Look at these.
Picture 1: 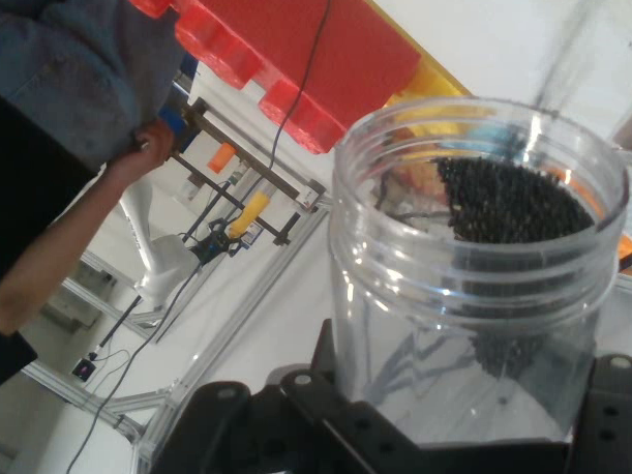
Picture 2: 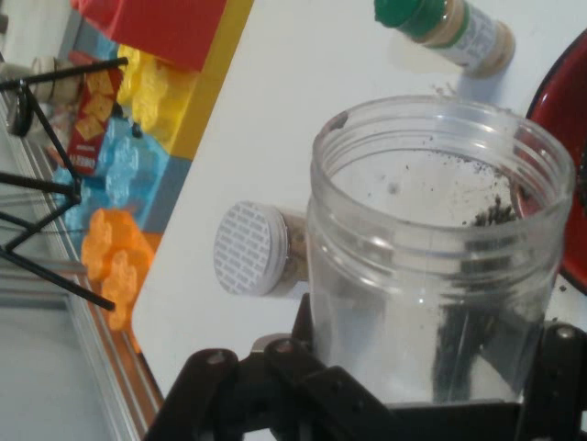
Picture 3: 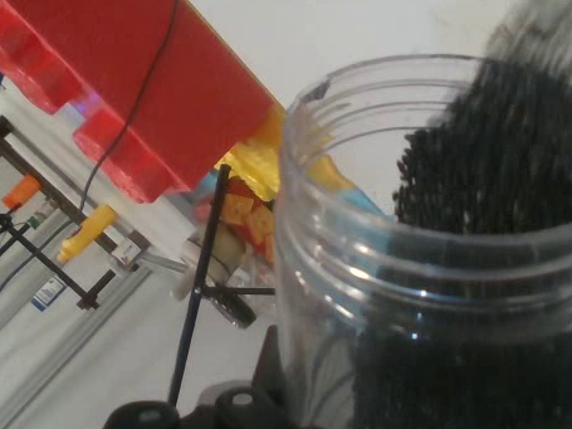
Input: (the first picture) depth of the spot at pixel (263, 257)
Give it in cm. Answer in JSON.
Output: {"answer_cm": 284.1}
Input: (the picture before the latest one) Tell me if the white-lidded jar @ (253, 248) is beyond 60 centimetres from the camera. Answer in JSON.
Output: {"answer": false}
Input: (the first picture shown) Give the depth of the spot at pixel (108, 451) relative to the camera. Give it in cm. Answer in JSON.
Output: {"answer_cm": 302.9}
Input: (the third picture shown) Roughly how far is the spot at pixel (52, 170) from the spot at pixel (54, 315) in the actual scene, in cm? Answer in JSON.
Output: {"answer_cm": 93.9}
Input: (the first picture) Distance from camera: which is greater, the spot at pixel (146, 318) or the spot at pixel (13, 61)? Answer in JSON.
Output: {"answer": "spot at pixel (146, 318)"}
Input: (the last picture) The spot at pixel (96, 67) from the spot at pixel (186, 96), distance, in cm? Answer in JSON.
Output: {"answer_cm": 10.2}
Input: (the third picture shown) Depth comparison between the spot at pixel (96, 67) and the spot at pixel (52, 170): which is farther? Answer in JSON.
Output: {"answer": "spot at pixel (52, 170)"}
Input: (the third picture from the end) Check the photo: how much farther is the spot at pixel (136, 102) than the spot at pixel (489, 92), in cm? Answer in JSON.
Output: {"answer_cm": 42.2}
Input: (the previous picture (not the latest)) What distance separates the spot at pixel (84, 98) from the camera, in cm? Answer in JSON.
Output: {"answer_cm": 101.1}
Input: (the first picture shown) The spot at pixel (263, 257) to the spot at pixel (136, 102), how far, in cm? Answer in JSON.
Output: {"answer_cm": 185.2}
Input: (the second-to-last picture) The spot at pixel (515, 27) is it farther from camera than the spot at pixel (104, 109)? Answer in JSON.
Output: {"answer": false}
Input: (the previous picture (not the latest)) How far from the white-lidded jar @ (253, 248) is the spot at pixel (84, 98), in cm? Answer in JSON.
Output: {"answer_cm": 78.0}
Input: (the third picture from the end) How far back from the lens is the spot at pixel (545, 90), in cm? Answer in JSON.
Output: {"answer_cm": 52.3}
